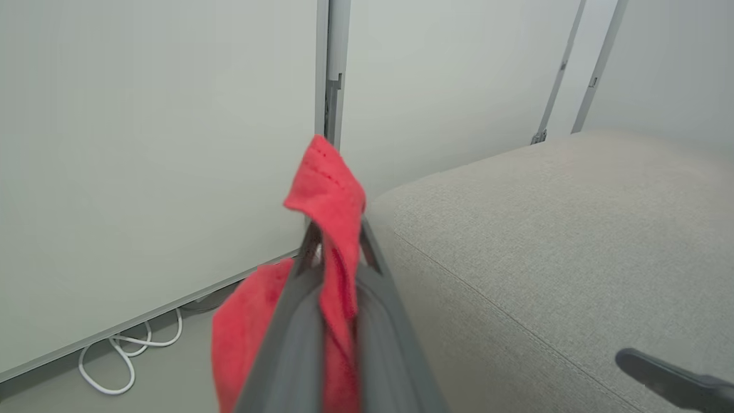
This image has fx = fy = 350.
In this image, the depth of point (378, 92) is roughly eighty centimetres.
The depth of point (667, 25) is one hundred four centimetres.
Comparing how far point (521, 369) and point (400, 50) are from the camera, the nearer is point (521, 369).
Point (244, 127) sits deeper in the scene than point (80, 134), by sixteen centimetres.
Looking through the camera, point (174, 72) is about fifty-one centimetres away.
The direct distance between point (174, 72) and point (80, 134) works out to sixteen centimetres.
